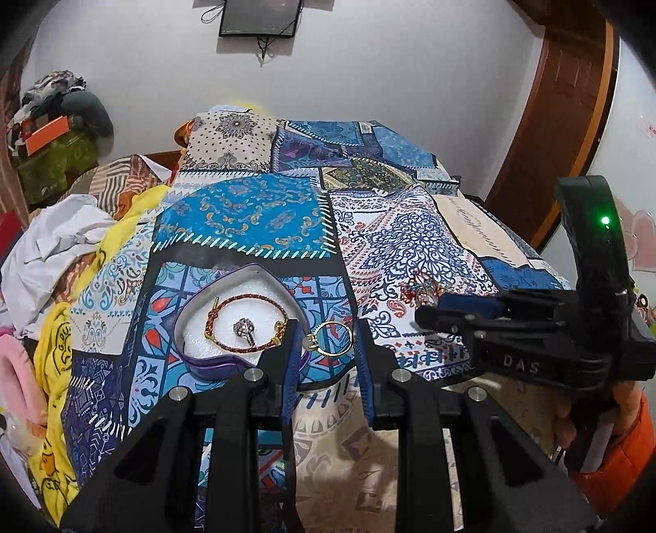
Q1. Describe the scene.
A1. Black gripper jaws reach over a mostly blue patchwork cloth, where a purple box with a white lining holds jewelry. A hand in an orange sleeve is at the right beside a black device marked DAS. Piled clothes lie on the left, with a pale wall and a brown door behind.

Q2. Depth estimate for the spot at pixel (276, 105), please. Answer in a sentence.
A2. The range from the camera to the spot at pixel (276, 105) is 48.1 inches.

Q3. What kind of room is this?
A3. Bedroom

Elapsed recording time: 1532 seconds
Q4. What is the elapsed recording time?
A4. 1532 seconds

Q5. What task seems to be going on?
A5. Handling jewelry with a gripper

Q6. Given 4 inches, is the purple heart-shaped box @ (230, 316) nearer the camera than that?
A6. no

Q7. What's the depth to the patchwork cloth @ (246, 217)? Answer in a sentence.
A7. The patchwork cloth @ (246, 217) sits 12.0 inches from the camera.

